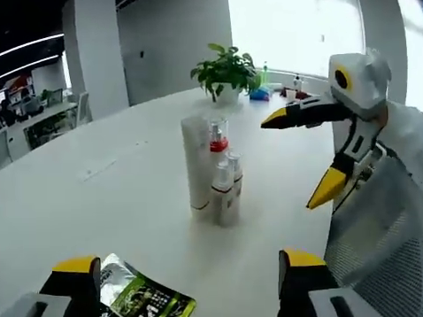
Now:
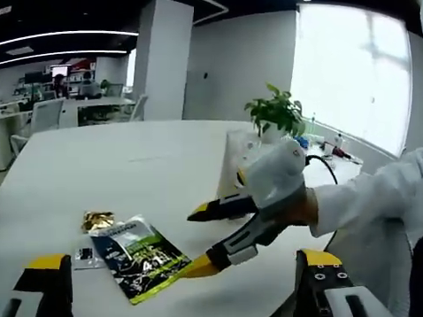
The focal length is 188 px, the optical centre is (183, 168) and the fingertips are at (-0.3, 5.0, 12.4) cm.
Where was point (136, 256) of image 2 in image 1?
[127, 312]
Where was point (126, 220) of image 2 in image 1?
[101, 268]
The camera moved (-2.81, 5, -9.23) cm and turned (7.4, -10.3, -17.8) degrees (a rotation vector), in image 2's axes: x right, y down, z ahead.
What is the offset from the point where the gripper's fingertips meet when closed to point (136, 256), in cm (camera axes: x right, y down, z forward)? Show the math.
In image 1: (127, 312)
Lens distortion: too large to triangulate
Estimated depth ≈ 27.6 cm
Right of the camera ≈ -7.7 cm
Down from the camera ≈ 14.4 cm
Offset = (right, down, depth) - fingertips = (-7.7, 14.4, 27.6) - (-0.3, 5.0, 12.4) = (-7.4, 9.4, 15.2) cm
Between the fingers? no
